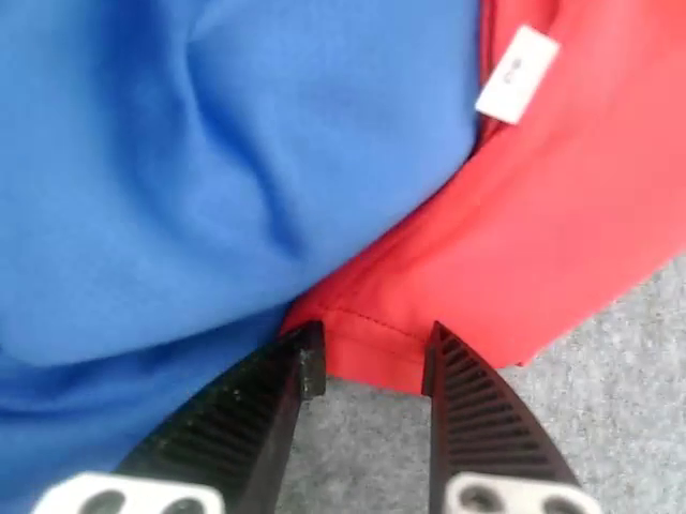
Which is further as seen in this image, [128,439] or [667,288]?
[667,288]

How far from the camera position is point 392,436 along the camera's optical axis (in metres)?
0.13

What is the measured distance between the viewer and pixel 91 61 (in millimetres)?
79

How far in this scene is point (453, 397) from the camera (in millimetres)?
100

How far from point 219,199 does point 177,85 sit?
29mm

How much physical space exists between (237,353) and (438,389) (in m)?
0.04

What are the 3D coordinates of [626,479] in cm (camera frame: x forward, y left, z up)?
(16.7, -9.4, -7.7)

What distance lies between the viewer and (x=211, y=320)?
71 millimetres

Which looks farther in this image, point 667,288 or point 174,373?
point 667,288

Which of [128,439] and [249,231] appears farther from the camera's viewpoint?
[128,439]

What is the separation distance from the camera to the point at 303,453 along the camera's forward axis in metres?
0.12

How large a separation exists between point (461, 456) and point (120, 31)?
0.10m

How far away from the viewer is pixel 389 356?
0.12 metres

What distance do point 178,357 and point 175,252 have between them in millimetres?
44

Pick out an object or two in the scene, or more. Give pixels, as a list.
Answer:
- white label (517, 73)

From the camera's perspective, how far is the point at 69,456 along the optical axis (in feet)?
0.29

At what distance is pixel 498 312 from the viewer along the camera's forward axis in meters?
0.12

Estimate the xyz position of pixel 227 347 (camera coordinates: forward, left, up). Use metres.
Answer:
(0.107, 0.028, -0.020)
